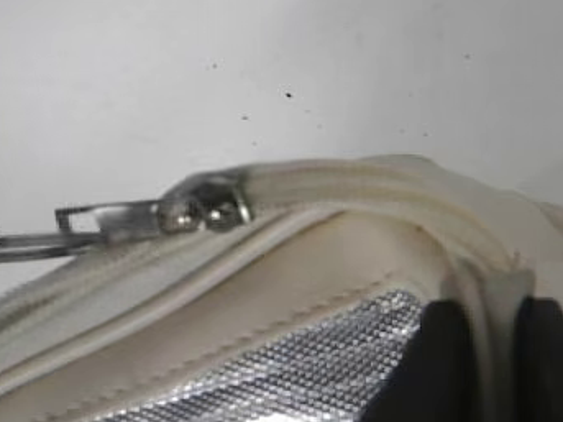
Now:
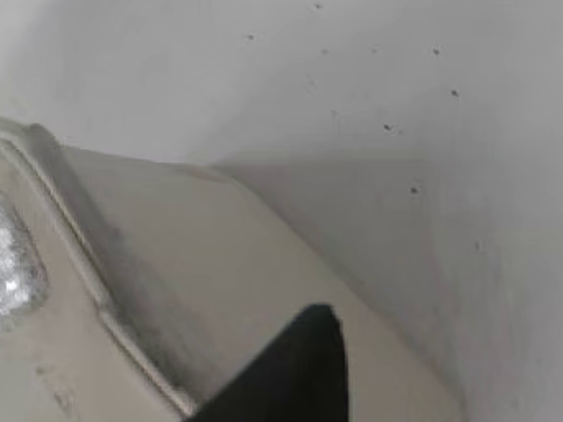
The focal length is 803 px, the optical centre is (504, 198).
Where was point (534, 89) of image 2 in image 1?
out of view
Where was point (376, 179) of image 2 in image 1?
out of view
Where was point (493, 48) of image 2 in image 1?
out of view
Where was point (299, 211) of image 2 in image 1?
out of view
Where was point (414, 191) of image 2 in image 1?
out of view
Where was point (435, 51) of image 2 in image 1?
out of view
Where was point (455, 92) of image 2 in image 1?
out of view
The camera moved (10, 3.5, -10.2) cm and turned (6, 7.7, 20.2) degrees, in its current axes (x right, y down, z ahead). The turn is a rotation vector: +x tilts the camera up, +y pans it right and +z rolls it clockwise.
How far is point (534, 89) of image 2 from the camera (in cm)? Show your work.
In image 1: out of view, so can't triangulate
Depth ~ 29.9 cm
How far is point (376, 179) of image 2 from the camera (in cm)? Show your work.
In image 1: out of view, so can't triangulate
Depth ~ 29.5 cm
